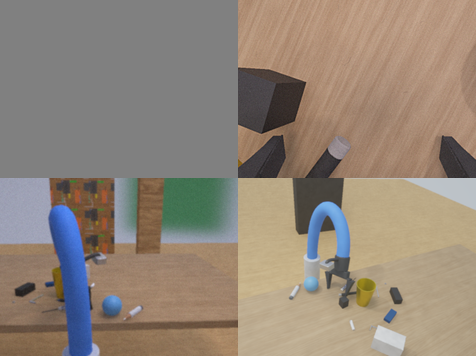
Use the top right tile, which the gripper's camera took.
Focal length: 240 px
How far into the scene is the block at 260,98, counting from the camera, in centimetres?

13.7

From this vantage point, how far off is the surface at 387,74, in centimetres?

16.2

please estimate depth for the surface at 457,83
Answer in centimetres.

15.3

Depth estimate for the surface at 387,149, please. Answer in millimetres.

164

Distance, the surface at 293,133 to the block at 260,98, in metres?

0.050

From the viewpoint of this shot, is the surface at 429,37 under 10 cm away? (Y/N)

N

